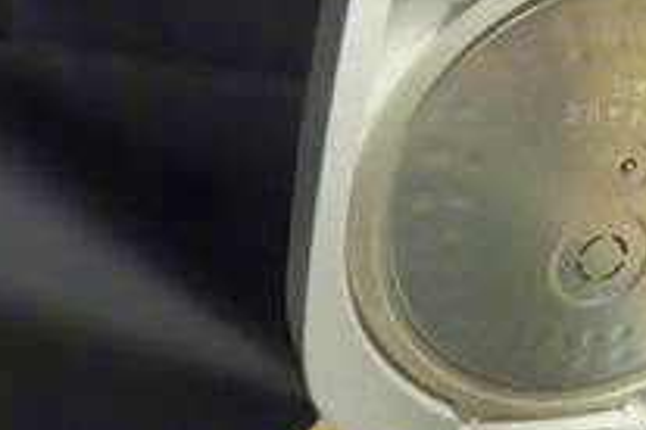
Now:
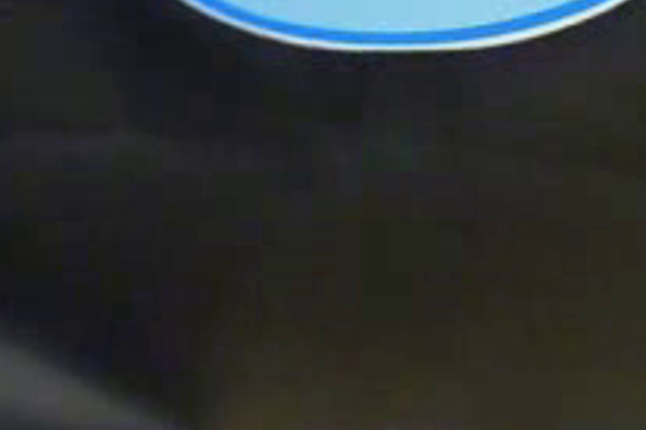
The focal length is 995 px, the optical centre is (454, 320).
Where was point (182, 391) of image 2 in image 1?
hidden
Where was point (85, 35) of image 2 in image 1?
out of view
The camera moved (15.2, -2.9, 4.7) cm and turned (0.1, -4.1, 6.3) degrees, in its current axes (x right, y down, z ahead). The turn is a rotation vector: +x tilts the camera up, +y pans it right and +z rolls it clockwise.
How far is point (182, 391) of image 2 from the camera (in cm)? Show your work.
Match in image 1: hidden, so can't triangulate
Estimated depth ≈ 61.5 cm
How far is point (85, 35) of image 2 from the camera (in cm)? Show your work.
Match in image 1: out of view, so can't triangulate
Estimated depth ≈ 46.1 cm
